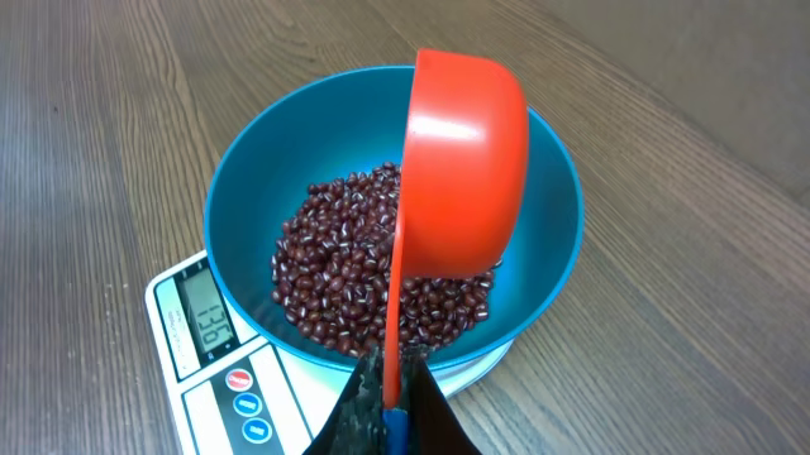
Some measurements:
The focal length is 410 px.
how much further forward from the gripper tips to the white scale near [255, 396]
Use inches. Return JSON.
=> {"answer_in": 3.4}
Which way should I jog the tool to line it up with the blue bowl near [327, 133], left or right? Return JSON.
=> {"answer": "left"}
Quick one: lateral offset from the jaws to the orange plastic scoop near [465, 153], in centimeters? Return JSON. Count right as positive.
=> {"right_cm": 1.5}
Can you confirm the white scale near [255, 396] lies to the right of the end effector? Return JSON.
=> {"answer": false}
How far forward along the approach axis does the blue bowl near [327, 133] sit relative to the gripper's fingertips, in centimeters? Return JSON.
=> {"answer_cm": 17.2}
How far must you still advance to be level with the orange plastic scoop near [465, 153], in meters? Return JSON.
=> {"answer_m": 0.026}
